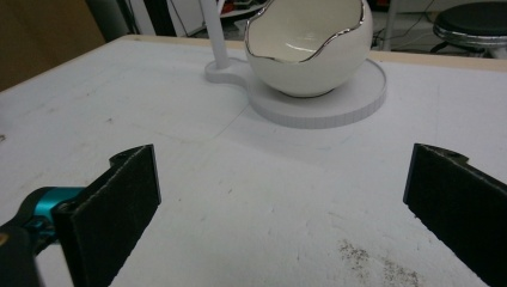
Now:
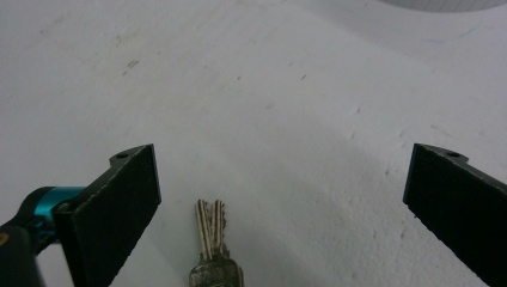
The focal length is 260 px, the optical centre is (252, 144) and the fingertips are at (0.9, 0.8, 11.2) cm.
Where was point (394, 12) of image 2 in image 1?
[294, 133]
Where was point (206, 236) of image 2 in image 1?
out of view
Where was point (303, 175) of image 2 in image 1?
[229, 273]
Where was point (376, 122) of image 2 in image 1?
[286, 217]
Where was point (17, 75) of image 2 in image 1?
out of view
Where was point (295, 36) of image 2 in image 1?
[224, 161]
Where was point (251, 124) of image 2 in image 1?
[188, 236]
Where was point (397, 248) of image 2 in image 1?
out of view
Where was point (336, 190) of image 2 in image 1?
[257, 282]
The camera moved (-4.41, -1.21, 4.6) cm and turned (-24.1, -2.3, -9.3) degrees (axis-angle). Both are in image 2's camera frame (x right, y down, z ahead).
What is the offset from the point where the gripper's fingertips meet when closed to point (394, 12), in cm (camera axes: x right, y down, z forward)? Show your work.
Same point in image 1: (294, 133)
Lens distortion: small
Without the rotation = (294, 133) rotated by (24.1, 2.3, 9.3) degrees = (321, 23)
Shift in x = 321 − 394 = -73 px
Pixels from centre = 321 − 252 = 69 px
Depth = (focal length × move right − pixels from centre × move ahead) ÷ shift = (260 × (-4.41) − 69 × 4.6) ÷ (-73) = (-1146.6 − 317.4) ÷ (-73) = -1464 ÷ (-73) = 20.1 cm
Right of the camera = (x − centre x) × depth ÷ focal length = (394 − 252) × 20.1 ÷ 260 = 11.0 cm
Down from the camera = (y − centre y) × depth ÷ focal length = (12 − 144) × 20.1 ÷ 260 = -10.2 cm
From the fingertips = (right, down, depth) − fingertips = (11.0, -10.2, 20.1) − (0.9, 0.8, 11.2) = (10.1, -11.0, 8.9) cm
If I closed now, would that point be between the fingertips? no
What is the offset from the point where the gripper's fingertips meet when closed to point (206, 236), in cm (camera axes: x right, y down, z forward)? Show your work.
Same point in image 1: out of view, so can't triangulate
Estimated depth ≈ 13.4 cm
Right of the camera = (x − centre x) × depth ÷ focal length = (206 − 252) × 13.4 ÷ 260 = -2.4 cm
Down from the camera = (y − centre y) × depth ÷ focal length = (236 − 144) × 13.4 ÷ 260 = 4.7 cm
From the fingertips = (right, down, depth) − fingertips = (-2.4, 4.7, 13.4) − (0.9, 0.8, 11.2) = (-3.3, 3.9, 2.2) cm
If I closed now, would that point be between the fingertips? no
